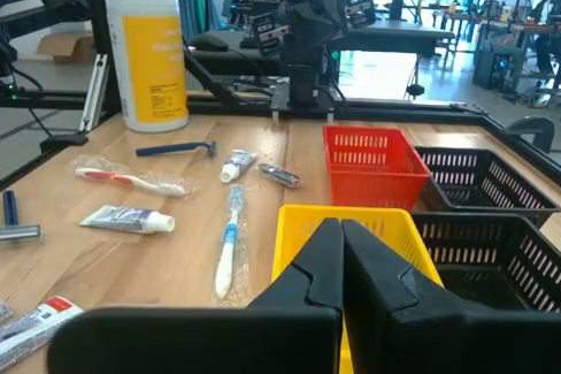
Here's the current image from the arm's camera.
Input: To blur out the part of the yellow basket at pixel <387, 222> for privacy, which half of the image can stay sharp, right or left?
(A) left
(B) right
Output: (A)
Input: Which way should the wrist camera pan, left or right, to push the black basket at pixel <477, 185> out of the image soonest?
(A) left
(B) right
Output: (A)
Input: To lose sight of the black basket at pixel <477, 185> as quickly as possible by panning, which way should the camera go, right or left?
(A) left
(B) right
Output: (A)
